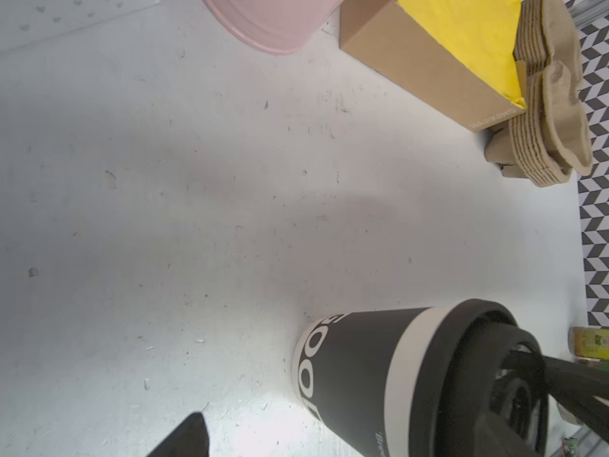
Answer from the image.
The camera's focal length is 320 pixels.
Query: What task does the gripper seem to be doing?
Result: It seems to be picking up or placing a lidded paper cup on a white surface.
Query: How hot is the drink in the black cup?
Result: I can't tell from the photo how hot it is, or even whether there is a drink inside.
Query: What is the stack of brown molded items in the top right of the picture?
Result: Cardboard cup carriers
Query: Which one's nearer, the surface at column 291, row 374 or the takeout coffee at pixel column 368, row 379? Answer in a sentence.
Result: In this photo, of the surface at column 291, row 374 and the takeout coffee at pixel column 368, row 379, the one closer to the camera is the takeout coffee at pixel column 368, row 379.
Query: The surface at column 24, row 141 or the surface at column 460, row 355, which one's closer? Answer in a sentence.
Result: When the surface at column 460, row 355 and the surface at column 24, row 141 are compared by distance to the camera, the closer is the surface at column 460, row 355.
